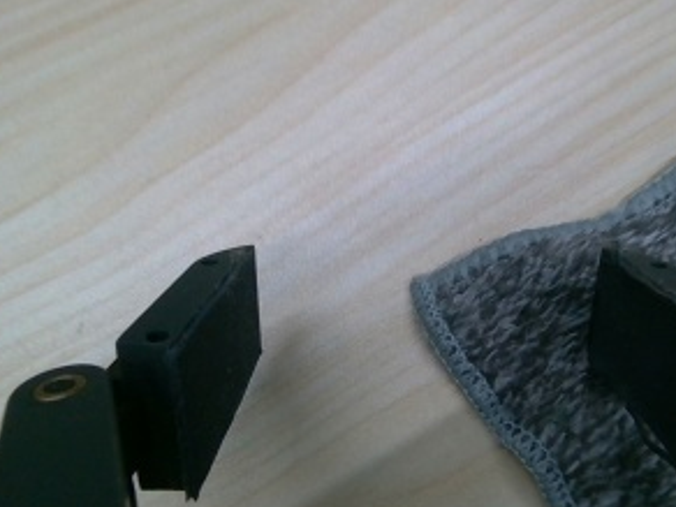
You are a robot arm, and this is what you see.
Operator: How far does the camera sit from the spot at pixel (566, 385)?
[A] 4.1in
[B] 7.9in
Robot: A
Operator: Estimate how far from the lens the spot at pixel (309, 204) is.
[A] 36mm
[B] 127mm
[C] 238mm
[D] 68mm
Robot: B
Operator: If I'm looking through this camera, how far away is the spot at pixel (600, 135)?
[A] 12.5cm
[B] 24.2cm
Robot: A
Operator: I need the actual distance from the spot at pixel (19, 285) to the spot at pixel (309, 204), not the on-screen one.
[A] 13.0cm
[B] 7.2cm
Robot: B
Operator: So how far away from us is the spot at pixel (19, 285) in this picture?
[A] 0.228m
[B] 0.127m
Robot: B
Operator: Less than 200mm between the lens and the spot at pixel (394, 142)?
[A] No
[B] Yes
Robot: B
